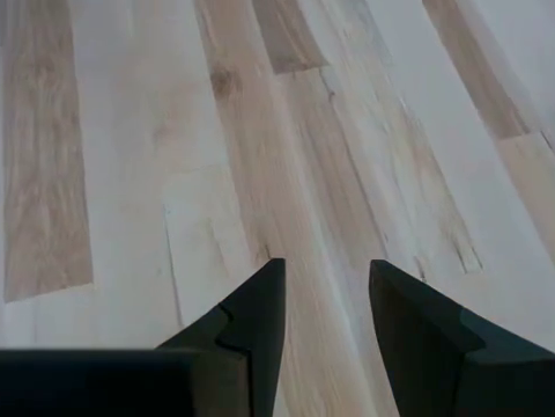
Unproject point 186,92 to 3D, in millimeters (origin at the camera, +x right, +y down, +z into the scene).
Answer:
(-61, -78, 255)

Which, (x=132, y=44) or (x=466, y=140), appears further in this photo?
(x=132, y=44)

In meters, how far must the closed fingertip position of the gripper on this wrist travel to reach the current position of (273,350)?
0.034

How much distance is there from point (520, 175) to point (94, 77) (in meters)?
0.293

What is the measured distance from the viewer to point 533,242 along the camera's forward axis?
222 mm

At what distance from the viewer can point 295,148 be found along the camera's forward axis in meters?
0.242

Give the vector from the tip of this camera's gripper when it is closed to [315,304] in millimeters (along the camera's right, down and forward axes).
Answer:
(6, 34, 100)

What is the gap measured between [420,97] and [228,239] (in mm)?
164

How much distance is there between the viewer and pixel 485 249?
22.0 centimetres

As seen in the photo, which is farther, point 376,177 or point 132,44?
point 132,44

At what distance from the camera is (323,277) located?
21.3 cm

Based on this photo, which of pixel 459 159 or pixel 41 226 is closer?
pixel 41 226

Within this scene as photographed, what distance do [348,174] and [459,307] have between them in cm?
16.9

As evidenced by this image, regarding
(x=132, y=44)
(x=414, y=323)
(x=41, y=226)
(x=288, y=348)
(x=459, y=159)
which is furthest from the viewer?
(x=132, y=44)

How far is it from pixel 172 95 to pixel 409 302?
225 millimetres

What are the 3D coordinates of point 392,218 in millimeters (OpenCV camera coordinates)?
(71, 6, 227)

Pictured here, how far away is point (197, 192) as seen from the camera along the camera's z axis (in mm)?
230

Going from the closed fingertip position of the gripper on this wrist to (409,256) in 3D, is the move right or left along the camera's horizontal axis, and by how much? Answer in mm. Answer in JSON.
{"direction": "right", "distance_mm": 63}

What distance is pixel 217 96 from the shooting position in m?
0.255

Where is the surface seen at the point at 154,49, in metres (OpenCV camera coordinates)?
(-0.087, -0.112, 0.268)

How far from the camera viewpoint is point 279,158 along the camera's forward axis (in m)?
0.240

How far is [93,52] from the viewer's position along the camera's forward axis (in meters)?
0.266

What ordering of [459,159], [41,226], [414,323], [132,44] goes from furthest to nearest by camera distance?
[132,44]
[459,159]
[41,226]
[414,323]

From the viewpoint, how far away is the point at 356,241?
0.221m

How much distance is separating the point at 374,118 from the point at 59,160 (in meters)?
0.203

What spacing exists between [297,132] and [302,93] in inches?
1.24

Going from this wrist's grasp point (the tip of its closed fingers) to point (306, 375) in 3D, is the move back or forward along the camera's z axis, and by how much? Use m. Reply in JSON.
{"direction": "forward", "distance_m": 0.087}
